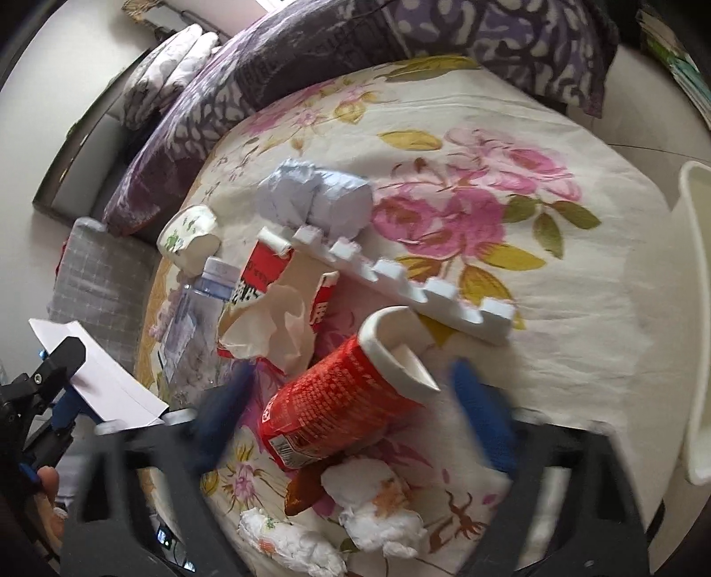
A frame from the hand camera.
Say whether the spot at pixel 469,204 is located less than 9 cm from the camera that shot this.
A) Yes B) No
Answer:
B
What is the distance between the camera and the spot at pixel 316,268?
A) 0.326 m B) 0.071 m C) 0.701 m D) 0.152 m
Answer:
D
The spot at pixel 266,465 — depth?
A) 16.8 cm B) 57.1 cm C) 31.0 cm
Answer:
A
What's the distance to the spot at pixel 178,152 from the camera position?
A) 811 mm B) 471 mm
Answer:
B
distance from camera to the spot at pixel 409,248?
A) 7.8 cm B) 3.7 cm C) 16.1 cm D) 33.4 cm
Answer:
C
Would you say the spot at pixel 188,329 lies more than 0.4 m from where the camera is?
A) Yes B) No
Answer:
B
